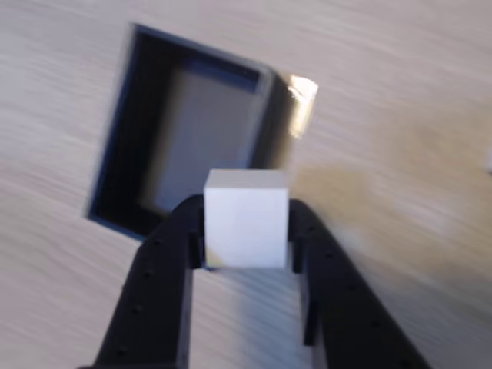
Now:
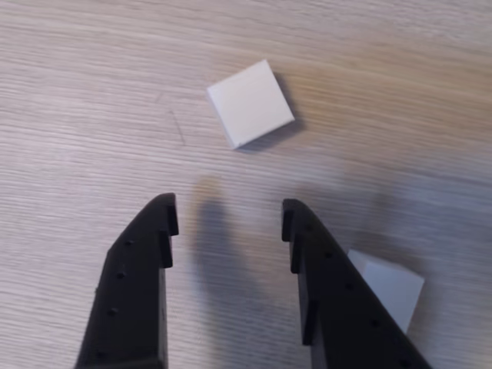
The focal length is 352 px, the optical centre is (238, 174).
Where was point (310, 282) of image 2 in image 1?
on the gripper
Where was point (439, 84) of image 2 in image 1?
out of view
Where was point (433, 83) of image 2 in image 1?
out of view
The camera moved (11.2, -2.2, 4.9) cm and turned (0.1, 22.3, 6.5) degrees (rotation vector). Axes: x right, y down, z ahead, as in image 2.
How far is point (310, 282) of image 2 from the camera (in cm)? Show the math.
Match in image 1: it moves with the camera, so can't triangulate
Depth by eye ≈ 8.4 cm
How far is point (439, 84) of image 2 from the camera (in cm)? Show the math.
Match in image 1: out of view, so can't triangulate
Depth by eye ≈ 15.5 cm
